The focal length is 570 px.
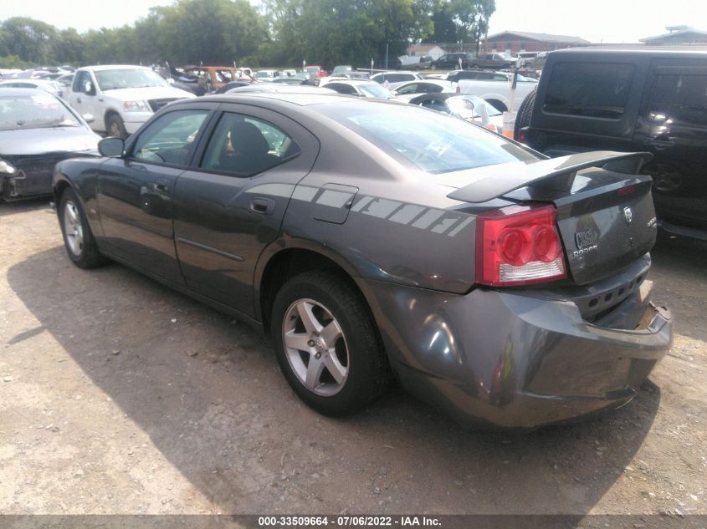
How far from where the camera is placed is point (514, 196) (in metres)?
2.24

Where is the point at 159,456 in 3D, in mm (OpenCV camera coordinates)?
(-898, 890, 2627)

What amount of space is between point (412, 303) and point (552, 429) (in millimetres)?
1089

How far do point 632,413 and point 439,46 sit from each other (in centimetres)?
7784

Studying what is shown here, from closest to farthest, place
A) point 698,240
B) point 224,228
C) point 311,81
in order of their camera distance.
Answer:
1. point 224,228
2. point 698,240
3. point 311,81

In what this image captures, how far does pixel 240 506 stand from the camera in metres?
2.33

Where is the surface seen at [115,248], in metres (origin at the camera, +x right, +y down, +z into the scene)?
(-1.84, -0.12, 4.41)

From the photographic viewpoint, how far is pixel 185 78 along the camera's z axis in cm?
2197

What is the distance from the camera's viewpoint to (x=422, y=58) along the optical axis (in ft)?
175

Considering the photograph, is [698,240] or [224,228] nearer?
[224,228]

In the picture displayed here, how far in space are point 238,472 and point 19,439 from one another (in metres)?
1.14

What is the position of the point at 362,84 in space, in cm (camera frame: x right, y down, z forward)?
(25, -496, 1566)

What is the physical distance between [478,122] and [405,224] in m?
8.72

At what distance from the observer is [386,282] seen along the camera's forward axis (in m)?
2.35

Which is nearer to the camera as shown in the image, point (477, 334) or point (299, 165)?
point (477, 334)

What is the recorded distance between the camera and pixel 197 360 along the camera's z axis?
3.49 metres

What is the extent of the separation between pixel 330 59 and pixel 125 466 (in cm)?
5960

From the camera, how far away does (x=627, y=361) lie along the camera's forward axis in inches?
91.2

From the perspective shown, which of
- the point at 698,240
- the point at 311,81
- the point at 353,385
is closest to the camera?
the point at 353,385

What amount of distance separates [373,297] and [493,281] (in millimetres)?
538

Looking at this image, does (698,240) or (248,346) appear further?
(698,240)

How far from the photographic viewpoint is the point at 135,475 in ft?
8.24

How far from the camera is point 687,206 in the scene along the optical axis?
480 centimetres
